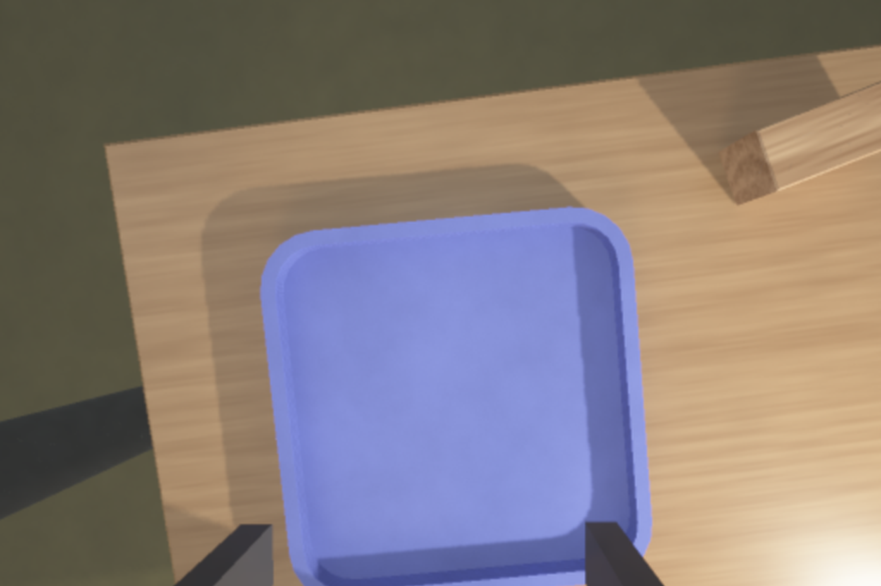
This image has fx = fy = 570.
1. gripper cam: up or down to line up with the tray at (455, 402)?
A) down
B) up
B) up
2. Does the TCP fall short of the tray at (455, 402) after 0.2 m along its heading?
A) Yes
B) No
B) No
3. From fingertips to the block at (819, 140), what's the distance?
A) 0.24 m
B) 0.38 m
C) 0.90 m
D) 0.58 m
A) 0.24 m
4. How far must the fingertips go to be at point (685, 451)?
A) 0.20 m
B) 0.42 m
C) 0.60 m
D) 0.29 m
A) 0.20 m
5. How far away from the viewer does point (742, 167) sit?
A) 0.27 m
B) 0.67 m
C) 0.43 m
A) 0.27 m
